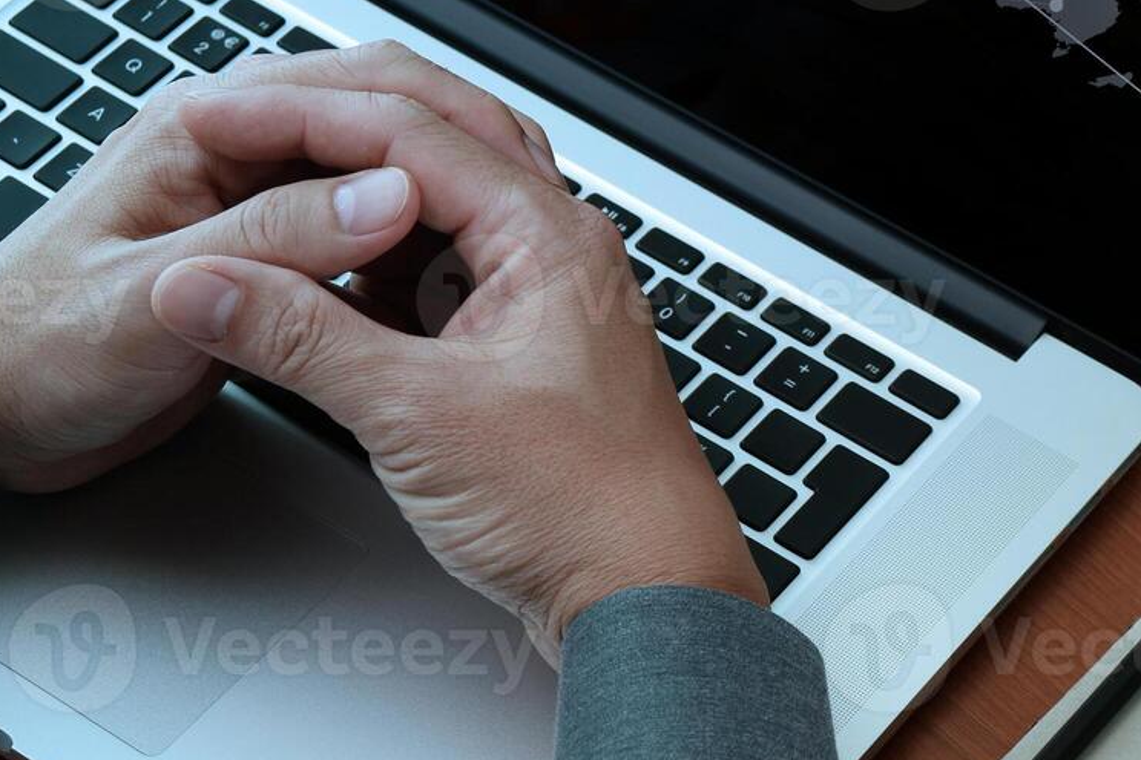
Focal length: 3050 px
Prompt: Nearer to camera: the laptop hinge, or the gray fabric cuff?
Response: It looks like the gray fabric cuff is nearer.

